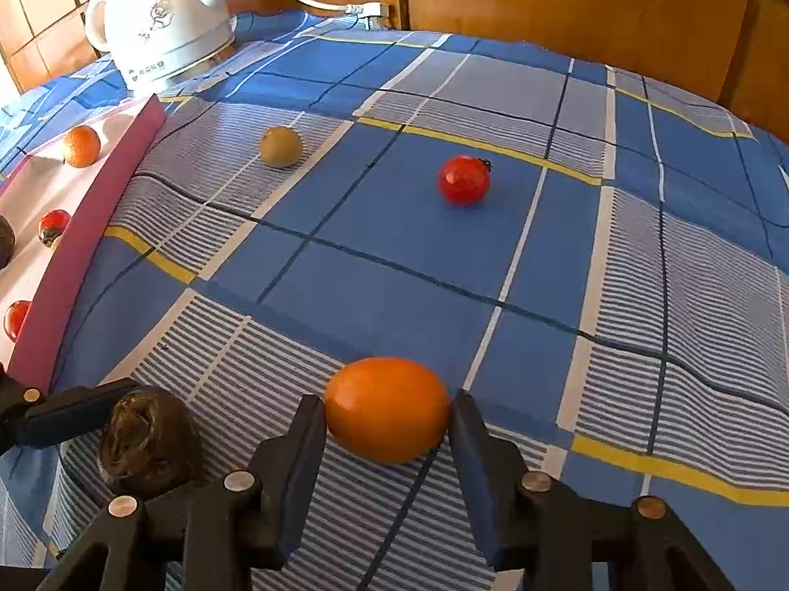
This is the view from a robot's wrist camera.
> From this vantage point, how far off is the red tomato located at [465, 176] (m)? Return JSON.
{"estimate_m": 0.187}
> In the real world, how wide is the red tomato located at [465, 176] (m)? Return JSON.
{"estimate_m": 0.026}
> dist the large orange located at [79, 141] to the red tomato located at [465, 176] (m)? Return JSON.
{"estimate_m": 0.316}
